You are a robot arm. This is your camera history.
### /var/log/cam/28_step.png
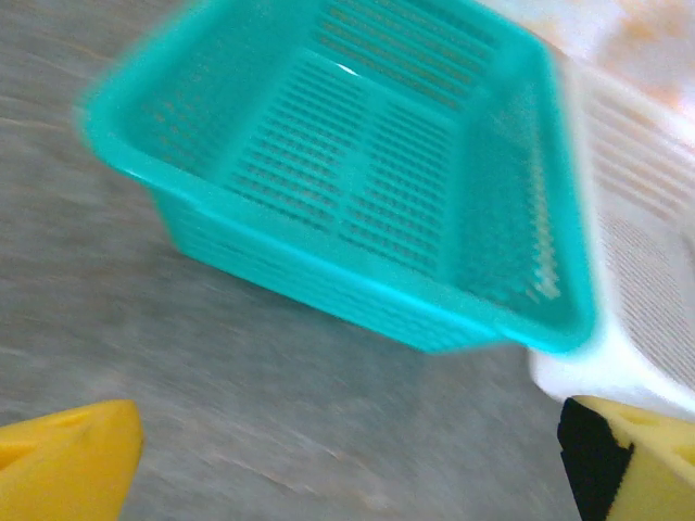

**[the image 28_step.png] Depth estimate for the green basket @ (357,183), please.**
approx. 355 millimeters

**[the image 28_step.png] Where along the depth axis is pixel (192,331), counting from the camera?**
approx. 247 millimeters

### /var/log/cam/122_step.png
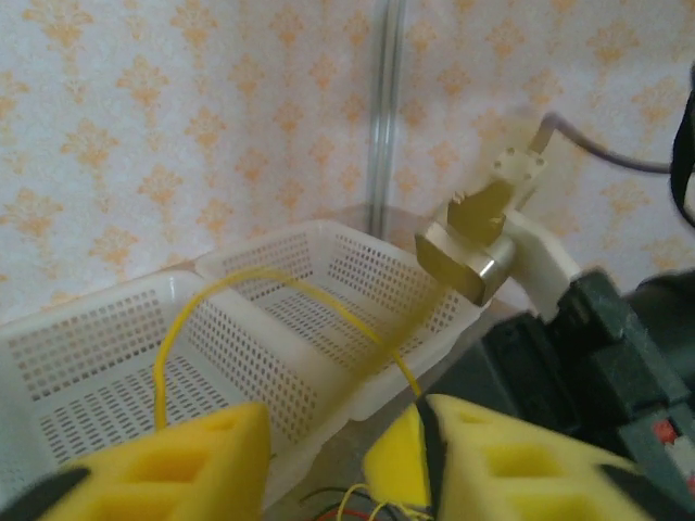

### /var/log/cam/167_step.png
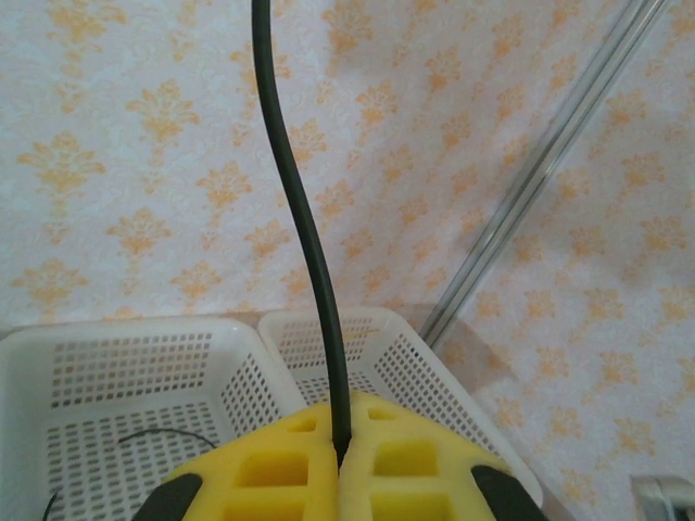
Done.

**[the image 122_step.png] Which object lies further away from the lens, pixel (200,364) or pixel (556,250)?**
pixel (200,364)

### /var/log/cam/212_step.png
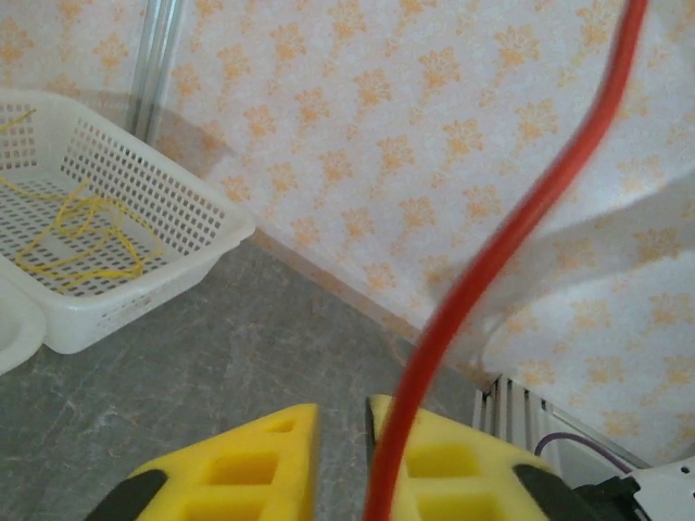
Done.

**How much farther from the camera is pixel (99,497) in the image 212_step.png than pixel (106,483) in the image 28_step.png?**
227 millimeters

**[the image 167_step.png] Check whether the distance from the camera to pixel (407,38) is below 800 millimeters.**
yes

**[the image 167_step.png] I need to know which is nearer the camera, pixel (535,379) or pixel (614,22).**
pixel (614,22)

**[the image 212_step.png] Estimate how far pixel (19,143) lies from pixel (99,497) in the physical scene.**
approx. 458 millimeters

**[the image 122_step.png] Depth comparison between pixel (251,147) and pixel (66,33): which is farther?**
pixel (251,147)

